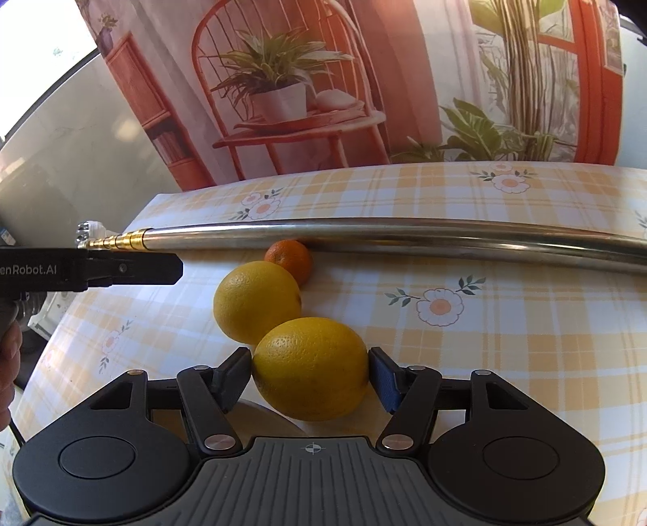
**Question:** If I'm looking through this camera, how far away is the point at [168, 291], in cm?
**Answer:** Close to 29.5 centimeters.

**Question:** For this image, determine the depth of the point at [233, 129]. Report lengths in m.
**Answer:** 0.685 meters or so.

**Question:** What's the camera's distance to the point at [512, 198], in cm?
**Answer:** Its depth is about 22.2 centimeters.

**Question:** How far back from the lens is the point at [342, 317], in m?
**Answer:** Looks like 0.206 meters.

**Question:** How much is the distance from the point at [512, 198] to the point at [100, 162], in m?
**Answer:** Close to 1.332 meters.

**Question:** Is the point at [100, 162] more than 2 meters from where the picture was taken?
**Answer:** no

